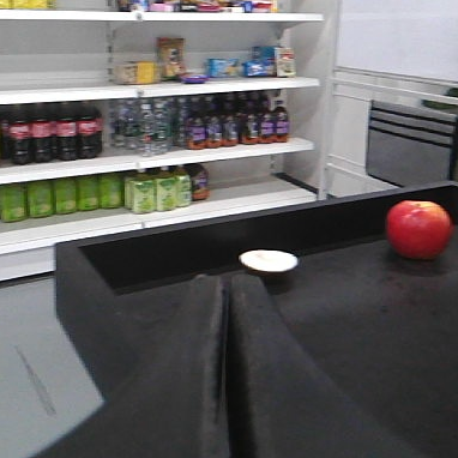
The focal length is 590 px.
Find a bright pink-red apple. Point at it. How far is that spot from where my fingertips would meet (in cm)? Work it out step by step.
Where the fingertips would meet: pixel (226, 319), depth ≈ 12.0 cm
Bright pink-red apple: pixel (419, 227), depth ≈ 87.5 cm
Ahead = object depth - fingertip depth = 87.5 - 12.0 = 75.5 cm
Right of the fingertips ≈ 28.3 cm
Down from the fingertips ≈ 5.2 cm
Straight-line distance = √(ahead² + right² + down²) = √(75.5² + 28.3² + 5.2²) = 80.8 cm
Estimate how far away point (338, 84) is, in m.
2.422
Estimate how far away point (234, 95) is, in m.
2.771
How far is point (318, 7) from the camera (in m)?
2.940
